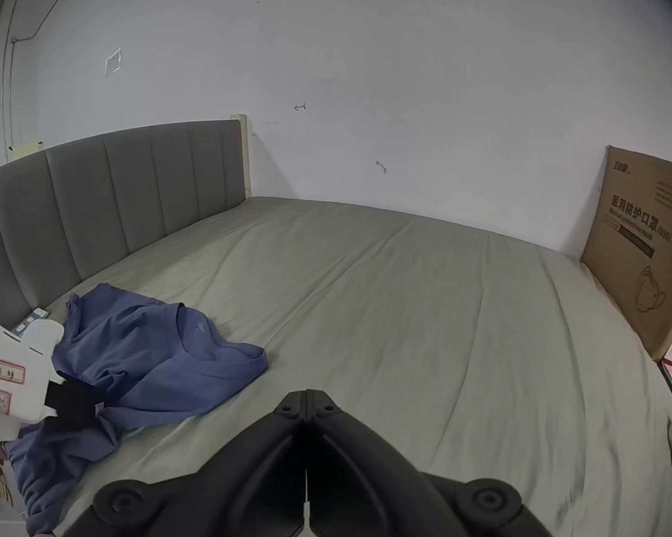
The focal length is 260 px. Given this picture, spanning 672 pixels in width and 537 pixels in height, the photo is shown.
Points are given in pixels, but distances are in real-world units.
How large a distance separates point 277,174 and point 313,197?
0.194m

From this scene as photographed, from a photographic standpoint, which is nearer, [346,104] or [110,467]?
[110,467]

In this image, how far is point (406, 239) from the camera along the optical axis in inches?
28.93

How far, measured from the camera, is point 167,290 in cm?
44.7

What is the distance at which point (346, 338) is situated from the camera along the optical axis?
1.223 ft

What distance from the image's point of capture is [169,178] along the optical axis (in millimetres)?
683

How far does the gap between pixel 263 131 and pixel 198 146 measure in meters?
0.340

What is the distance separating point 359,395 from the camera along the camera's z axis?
286mm

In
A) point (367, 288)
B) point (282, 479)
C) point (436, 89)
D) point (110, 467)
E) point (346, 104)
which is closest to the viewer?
point (282, 479)

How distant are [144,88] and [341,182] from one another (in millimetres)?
1334

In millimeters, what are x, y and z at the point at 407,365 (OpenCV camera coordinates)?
(98, 129, 332)

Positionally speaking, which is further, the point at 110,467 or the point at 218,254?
the point at 218,254

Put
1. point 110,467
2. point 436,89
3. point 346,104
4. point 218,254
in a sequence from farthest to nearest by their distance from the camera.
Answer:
point 346,104 → point 436,89 → point 218,254 → point 110,467

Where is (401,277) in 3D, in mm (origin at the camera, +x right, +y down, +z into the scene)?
(136, 18, 537)

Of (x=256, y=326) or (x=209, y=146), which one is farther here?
(x=209, y=146)

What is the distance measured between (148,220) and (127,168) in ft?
0.567

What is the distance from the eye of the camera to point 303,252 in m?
0.618

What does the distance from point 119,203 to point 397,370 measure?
0.759 meters

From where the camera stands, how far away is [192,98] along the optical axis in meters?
1.011

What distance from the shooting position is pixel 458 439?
0.768 feet

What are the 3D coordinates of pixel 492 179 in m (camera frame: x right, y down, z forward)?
(0.585, -0.333, 0.843)

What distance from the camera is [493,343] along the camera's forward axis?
1.228 ft

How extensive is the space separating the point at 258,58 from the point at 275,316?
1.099 m
